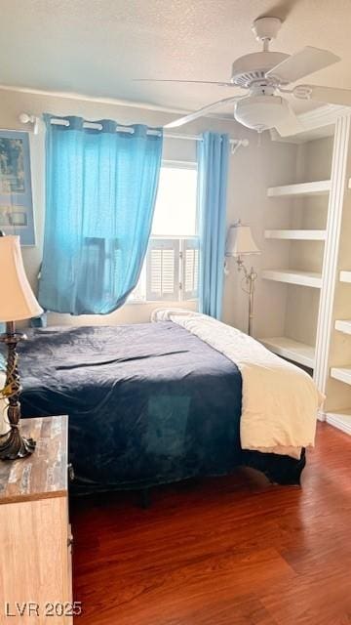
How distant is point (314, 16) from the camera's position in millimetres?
1938

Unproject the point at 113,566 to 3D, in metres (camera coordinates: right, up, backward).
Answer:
(-0.27, -1.13, -1.89)

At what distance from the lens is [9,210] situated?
327 centimetres

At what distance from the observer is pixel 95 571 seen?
1.85 m

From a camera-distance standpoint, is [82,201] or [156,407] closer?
[156,407]

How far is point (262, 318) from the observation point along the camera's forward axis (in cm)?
434

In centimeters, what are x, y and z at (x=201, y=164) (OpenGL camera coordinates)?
(23, 129, -372)

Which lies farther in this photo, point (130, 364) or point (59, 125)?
point (59, 125)

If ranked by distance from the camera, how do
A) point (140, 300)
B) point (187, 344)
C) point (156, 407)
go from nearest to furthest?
point (156, 407), point (187, 344), point (140, 300)

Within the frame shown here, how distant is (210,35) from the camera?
214cm

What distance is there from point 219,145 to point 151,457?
269 centimetres

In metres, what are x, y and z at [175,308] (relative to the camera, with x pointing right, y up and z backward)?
(0.00, 0.04, -3.92)

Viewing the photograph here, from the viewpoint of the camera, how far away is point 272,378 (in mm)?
2322

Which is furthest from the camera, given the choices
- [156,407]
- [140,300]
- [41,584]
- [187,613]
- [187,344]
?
[140,300]

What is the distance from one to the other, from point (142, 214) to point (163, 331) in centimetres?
100

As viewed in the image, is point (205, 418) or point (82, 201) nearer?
point (205, 418)

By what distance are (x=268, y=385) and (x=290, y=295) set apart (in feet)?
7.33

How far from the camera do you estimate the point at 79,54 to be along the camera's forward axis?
244cm

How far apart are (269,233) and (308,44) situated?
1958mm

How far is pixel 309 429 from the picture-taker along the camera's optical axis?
7.68 feet

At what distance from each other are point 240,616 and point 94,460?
0.94 metres

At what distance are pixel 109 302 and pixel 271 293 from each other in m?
1.73

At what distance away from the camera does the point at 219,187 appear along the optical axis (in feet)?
12.2
